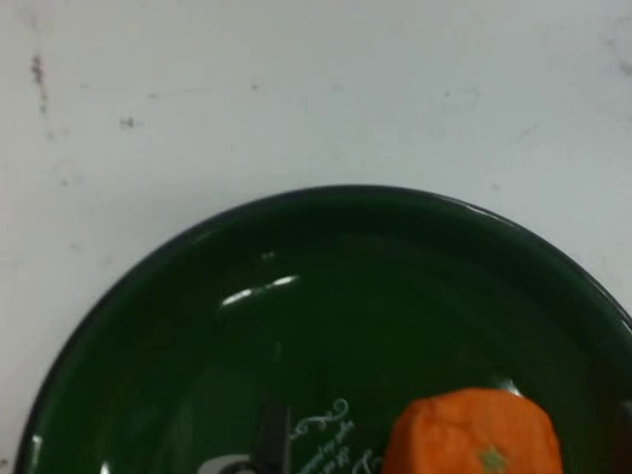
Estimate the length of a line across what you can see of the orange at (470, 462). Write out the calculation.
True size ≈ 5.7 cm
Edges: (382, 466), (561, 458)
Size in the image = √((561 - 382)² + (466 - 458)²) = 179 px
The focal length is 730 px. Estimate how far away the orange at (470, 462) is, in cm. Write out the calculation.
Depth = focal length · true size / size in the image = 730 · 5.7 / 179 = 23.2 cm
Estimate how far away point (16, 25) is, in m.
0.369
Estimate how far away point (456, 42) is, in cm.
34.4
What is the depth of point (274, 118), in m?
0.333
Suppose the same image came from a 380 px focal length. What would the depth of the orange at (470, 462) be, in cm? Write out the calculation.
Depth = focal length · true size / size in the image = 380 · 5.7 / 179 = 12.1 cm
